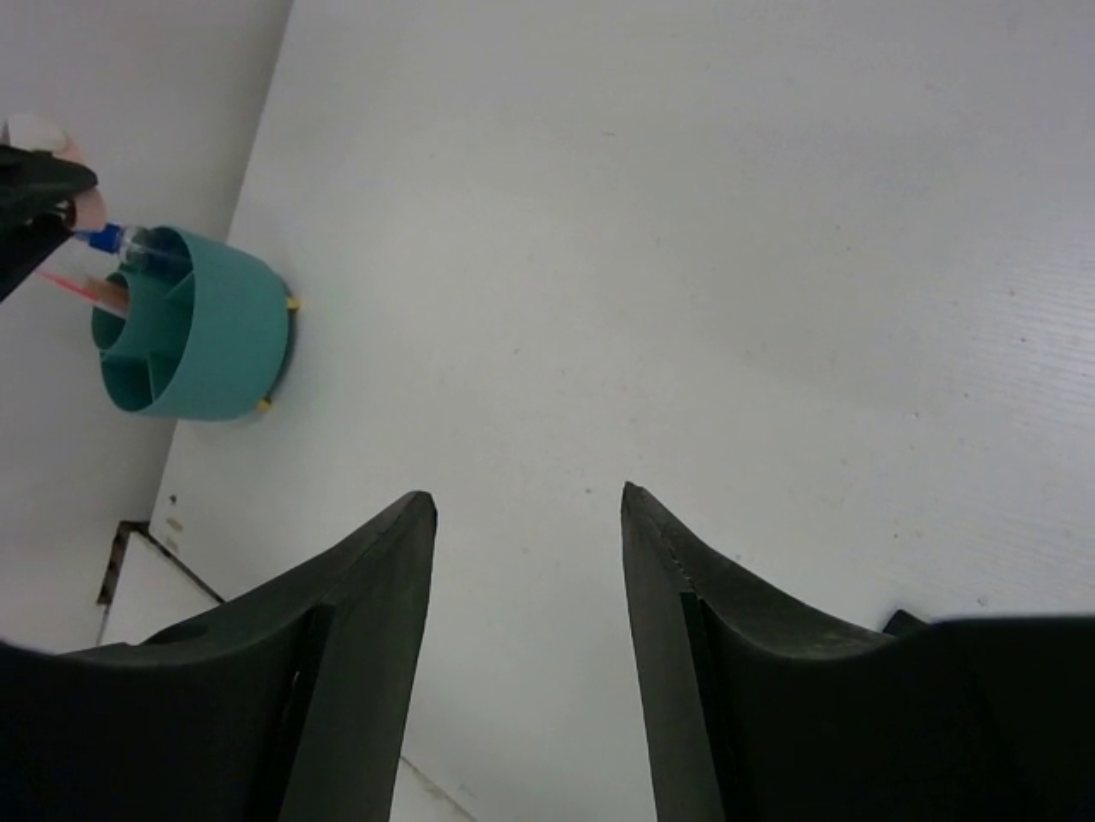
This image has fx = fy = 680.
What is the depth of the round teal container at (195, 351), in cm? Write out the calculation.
Actual size ≈ 13.6 cm
Edge pixels: (163, 415), (218, 242)
Size in pixels = √((218 − 163)² + (415 − 242)²) = 182 px
Distance = focal length × actual size ÷ size in pixels = 680 × 13.6 ÷ 182 = 50.8 cm
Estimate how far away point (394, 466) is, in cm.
48.1
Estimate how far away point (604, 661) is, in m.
0.373
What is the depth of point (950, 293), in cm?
30.0
